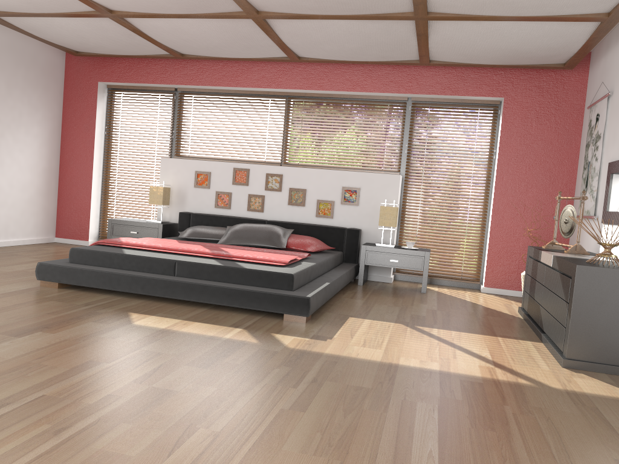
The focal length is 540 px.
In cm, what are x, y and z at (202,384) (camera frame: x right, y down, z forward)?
(-47, 67, 236)

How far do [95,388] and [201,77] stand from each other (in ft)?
16.3

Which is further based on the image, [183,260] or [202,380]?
[183,260]

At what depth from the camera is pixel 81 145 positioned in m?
6.90

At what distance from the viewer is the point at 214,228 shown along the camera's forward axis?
575 cm

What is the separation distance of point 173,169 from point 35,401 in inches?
186

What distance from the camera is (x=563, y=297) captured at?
3338 mm

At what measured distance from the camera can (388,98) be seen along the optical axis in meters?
6.14

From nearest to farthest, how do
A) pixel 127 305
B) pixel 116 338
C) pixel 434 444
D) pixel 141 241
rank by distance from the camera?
pixel 434 444
pixel 116 338
pixel 127 305
pixel 141 241

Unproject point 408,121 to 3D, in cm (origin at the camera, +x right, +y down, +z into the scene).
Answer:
(114, -126, 614)

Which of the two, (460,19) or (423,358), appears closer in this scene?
(423,358)

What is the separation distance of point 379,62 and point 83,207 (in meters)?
4.14

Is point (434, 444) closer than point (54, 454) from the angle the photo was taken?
No

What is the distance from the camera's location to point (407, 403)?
7.71 ft

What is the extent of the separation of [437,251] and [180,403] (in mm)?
4458

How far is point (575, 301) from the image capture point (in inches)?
123

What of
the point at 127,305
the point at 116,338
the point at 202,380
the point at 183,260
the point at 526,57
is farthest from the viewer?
the point at 526,57

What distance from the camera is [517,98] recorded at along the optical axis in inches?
223

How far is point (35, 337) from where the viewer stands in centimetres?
284

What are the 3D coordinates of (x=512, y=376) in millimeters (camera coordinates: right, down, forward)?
(1090, 776, 2872)

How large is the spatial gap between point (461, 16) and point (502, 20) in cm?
32

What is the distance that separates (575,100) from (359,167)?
236 centimetres

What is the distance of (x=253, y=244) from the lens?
5403 mm
